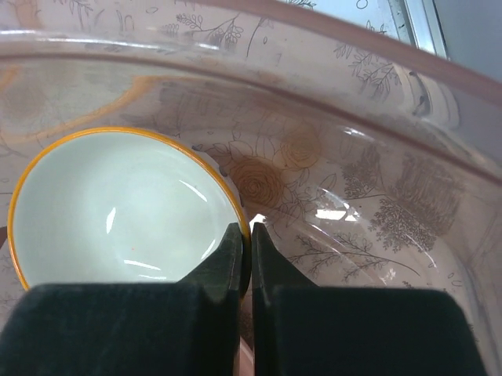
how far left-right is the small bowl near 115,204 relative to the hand It's 0.070 meters to the left.
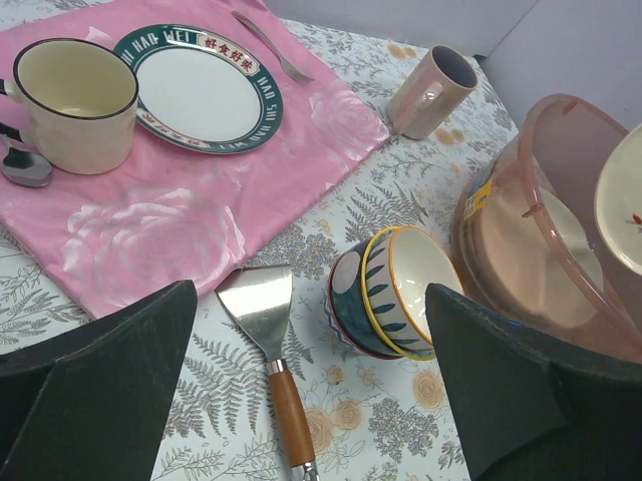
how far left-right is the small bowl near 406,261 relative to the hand It's 0.081 meters to the right.
